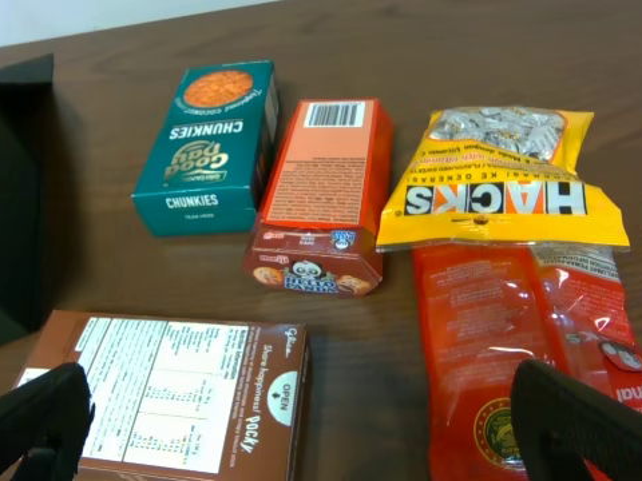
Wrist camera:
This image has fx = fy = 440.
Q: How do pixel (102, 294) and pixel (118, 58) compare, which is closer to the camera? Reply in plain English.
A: Going with pixel (102, 294).
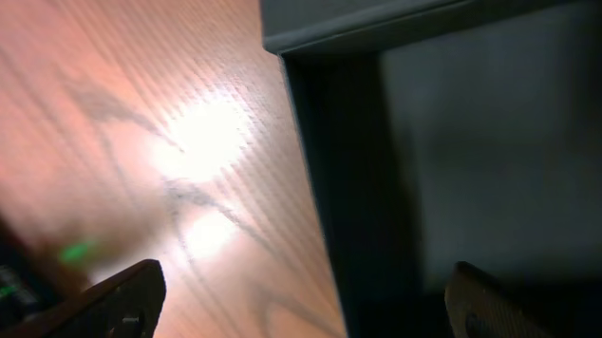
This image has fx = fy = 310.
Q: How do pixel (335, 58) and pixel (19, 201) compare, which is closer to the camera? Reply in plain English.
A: Going with pixel (335, 58).
